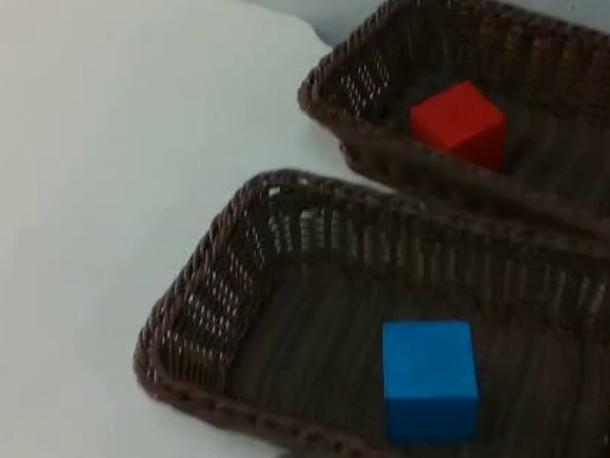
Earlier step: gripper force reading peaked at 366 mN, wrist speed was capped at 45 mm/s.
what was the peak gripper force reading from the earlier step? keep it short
366 mN
Would you say the blue cube seen at x=430, y=380 lies more than 30 cm from where the camera is?
yes
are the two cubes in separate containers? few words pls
Yes, one in each.
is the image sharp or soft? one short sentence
The image is a bit soft and blurry.
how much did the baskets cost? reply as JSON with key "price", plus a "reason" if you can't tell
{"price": null, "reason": "can't tell the cost from a photo"}
